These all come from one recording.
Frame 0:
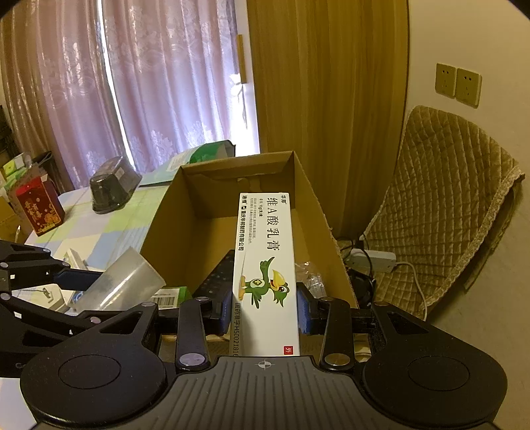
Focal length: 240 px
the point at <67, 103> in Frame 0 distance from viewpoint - 1.085 metres
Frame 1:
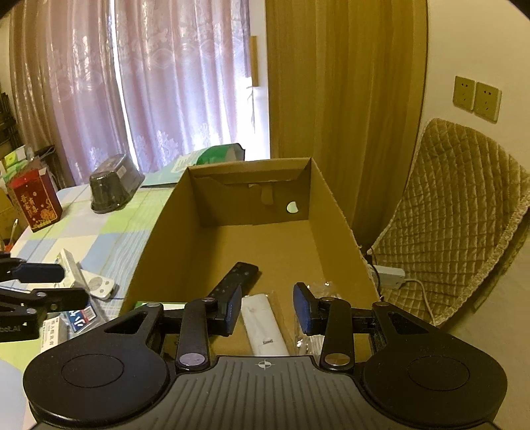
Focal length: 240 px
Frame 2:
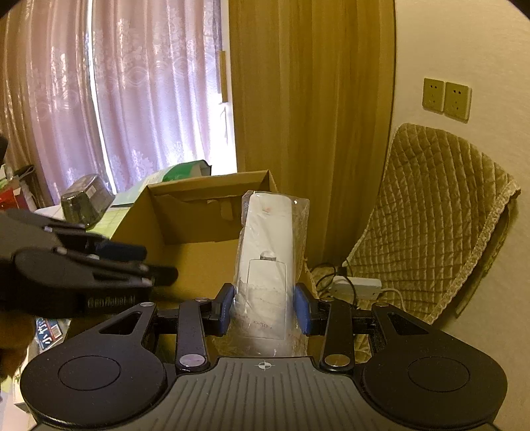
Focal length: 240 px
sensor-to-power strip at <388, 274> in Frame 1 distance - 0.675 metres
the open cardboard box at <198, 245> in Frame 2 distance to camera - 0.441 metres
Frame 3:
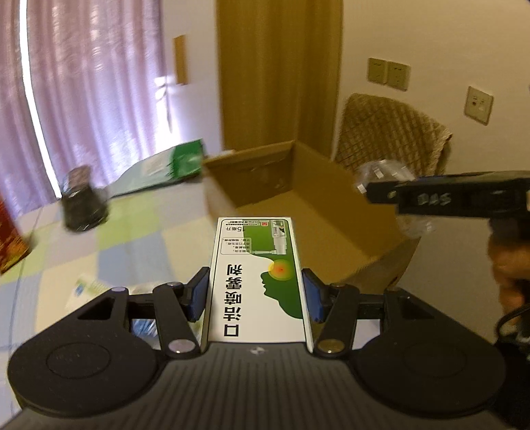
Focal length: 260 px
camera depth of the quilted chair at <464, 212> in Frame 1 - 0.446 metres
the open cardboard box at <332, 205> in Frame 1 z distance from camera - 0.293 metres
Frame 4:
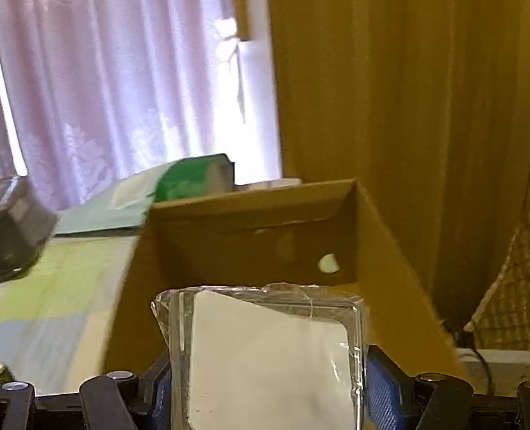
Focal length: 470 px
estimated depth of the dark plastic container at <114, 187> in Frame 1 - 0.528 metres
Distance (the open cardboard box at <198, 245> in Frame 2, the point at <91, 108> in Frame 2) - 1.371 metres
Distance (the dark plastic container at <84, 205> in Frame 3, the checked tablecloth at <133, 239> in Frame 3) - 0.154 metres
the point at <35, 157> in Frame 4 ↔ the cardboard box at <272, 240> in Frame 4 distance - 1.333 metres
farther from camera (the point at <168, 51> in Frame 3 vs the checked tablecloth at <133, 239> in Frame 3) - the point at <168, 51> in Frame 3
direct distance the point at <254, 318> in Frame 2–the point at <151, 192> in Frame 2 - 0.333 metres
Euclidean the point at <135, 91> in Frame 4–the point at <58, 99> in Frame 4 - 0.265 metres
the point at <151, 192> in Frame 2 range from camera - 0.380 metres
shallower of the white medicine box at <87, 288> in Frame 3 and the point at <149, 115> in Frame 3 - the white medicine box at <87, 288> in Frame 3
